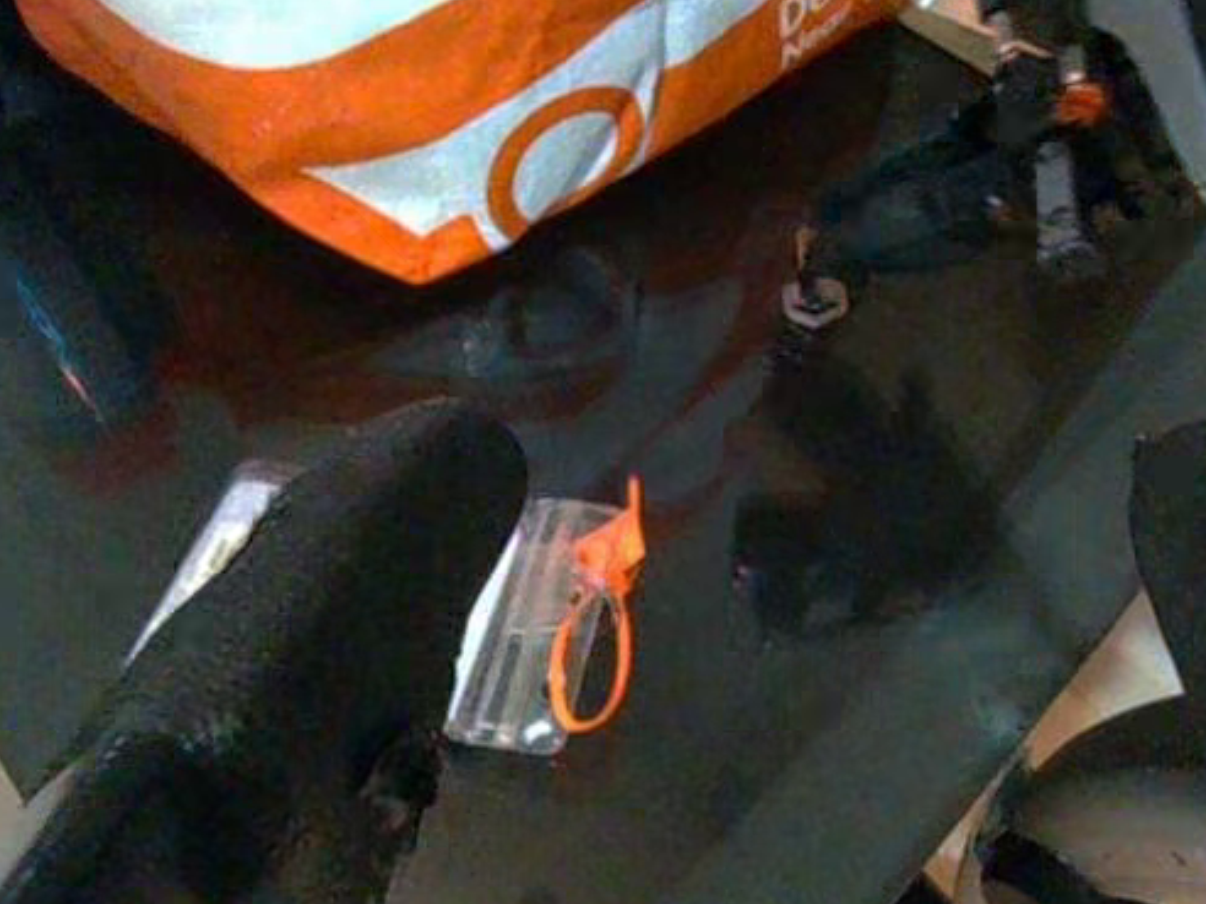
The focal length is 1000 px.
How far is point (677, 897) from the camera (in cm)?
21.0
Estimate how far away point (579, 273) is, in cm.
30.2
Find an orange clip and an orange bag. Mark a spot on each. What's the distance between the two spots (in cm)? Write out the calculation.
Orange clip: pixel (611, 554), depth ≈ 24.1 cm
Orange bag: pixel (425, 11), depth ≈ 23.1 cm
Difference across the image ≈ 13.5 cm
Depth difference = 24.1 - 23.1 = 1.0 cm
Total distance = √(difference across the image² + depth difference²) = √(13.5² + 1.0²) = 13.5 cm
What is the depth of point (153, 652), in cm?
6.3
